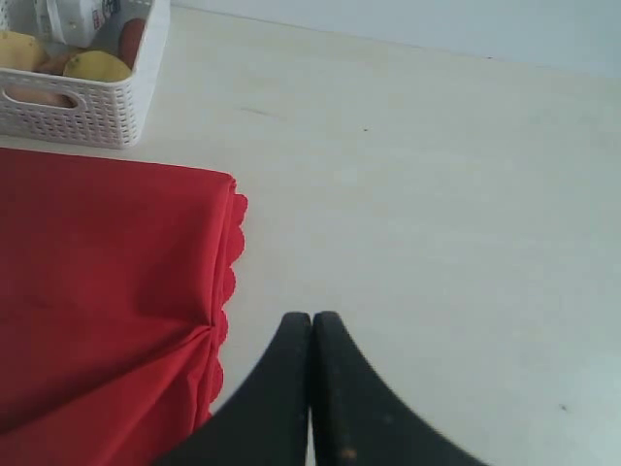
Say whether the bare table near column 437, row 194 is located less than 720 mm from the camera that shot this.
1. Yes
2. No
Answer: 1.
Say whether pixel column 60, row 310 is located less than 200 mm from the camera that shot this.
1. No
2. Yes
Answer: 1.
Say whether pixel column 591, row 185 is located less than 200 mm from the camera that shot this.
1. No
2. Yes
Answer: 1.
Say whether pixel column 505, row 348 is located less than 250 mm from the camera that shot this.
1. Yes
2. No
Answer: 2.
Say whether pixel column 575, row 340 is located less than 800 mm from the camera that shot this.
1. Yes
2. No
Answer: 1.
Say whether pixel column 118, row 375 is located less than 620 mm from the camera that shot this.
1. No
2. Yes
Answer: 2.
